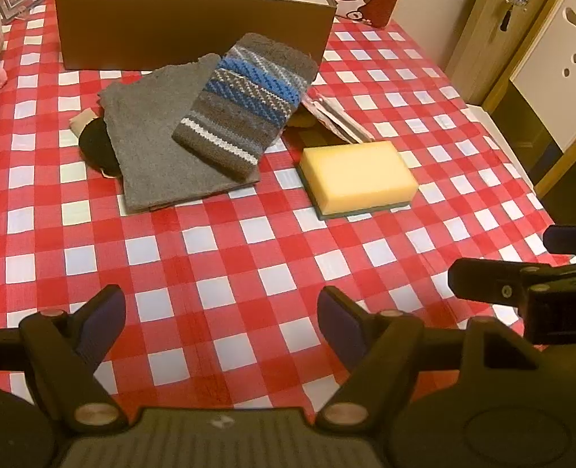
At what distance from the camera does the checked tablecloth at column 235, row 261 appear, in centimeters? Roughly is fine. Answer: About 37 cm
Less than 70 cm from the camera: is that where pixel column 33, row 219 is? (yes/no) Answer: Yes
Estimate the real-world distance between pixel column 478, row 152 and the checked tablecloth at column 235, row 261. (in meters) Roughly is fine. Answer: About 0.38 m
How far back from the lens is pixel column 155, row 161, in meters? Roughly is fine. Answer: About 0.38 m
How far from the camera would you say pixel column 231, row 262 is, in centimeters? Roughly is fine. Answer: About 37 cm
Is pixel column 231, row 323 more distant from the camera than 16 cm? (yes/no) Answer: Yes
